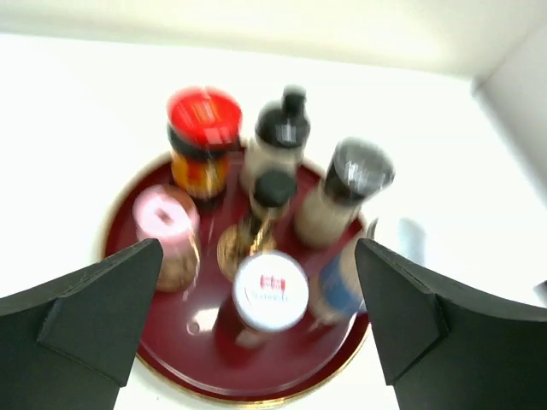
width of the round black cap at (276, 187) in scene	3.8 cm
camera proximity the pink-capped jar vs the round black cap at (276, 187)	the pink-capped jar
